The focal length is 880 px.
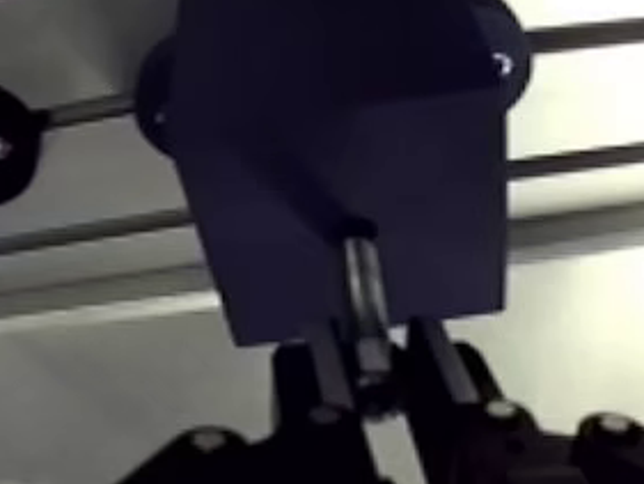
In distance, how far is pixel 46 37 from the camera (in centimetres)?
24.5

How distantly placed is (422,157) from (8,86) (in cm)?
13.5

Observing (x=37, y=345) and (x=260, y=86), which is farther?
(x=37, y=345)

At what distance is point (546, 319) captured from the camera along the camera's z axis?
1.092 ft

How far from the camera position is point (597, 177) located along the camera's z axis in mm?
297

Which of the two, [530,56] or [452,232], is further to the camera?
[530,56]

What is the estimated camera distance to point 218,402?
14.21 inches

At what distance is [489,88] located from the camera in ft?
0.607

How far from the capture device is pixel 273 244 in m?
0.213

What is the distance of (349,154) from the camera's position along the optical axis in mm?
196

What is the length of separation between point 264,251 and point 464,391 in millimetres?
79

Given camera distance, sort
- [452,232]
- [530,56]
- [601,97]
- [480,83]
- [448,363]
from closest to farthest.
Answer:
[448,363], [480,83], [452,232], [530,56], [601,97]

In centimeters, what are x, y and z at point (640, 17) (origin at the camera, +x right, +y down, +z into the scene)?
(10.1, -7.0, 25.8)

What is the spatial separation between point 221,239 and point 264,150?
29 millimetres

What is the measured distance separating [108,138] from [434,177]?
119 millimetres

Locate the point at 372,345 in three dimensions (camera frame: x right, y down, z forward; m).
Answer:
(0.010, 0.021, 0.178)

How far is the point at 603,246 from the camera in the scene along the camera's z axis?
1.000ft

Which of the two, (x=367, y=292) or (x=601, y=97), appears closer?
(x=367, y=292)

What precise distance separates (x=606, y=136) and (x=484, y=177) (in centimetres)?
10.3

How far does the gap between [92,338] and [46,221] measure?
0.187 feet

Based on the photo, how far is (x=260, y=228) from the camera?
208 millimetres

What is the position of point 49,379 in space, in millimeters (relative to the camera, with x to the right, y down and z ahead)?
(-111, 56, 344)

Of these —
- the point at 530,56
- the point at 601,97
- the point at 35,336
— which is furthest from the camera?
the point at 35,336
